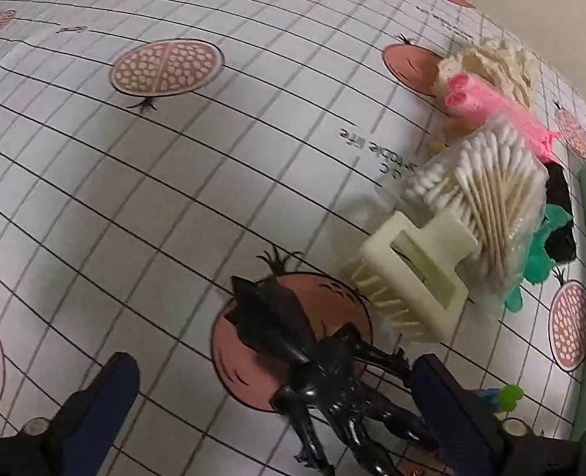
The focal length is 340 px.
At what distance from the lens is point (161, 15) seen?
0.659ft

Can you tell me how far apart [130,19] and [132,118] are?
11.2 centimetres

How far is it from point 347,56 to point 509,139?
0.123 meters

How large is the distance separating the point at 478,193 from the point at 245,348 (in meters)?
0.129

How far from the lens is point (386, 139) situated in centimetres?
18.5

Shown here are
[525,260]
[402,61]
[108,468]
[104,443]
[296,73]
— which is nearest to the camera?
[104,443]

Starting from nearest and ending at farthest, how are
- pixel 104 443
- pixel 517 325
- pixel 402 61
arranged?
pixel 104 443 < pixel 517 325 < pixel 402 61

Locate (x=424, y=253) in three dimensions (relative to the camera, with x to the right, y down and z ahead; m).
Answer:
(0.057, 0.006, 0.137)

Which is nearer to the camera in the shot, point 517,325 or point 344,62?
point 517,325

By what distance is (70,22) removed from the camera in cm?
19.1

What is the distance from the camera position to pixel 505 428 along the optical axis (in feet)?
0.204

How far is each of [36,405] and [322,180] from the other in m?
0.179

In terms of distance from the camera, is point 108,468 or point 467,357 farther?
point 467,357

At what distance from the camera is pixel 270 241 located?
0.499ft

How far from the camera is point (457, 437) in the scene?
71 mm

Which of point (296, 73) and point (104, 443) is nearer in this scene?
point (104, 443)

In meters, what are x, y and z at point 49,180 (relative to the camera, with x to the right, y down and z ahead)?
(-0.129, -0.034, 0.144)

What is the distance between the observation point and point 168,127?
16.5 centimetres

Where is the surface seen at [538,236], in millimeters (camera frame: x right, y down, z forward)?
(133, -3, 147)

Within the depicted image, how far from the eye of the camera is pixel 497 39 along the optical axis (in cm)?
19.6

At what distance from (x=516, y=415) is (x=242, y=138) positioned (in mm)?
218

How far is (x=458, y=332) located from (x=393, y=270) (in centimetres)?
6.4

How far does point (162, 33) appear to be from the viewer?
19.3cm
